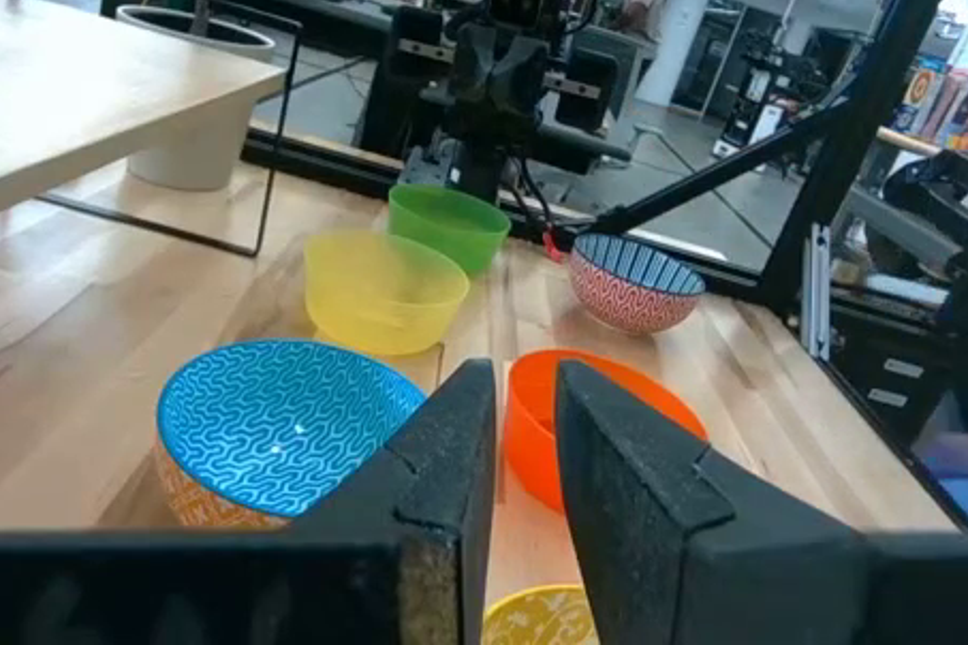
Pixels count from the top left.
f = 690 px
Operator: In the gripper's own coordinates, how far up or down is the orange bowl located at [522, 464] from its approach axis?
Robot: down 17.8cm
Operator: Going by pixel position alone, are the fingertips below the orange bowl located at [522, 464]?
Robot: no
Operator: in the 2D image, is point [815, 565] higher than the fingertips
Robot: no
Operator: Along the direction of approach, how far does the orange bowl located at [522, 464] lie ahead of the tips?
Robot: 22.7cm
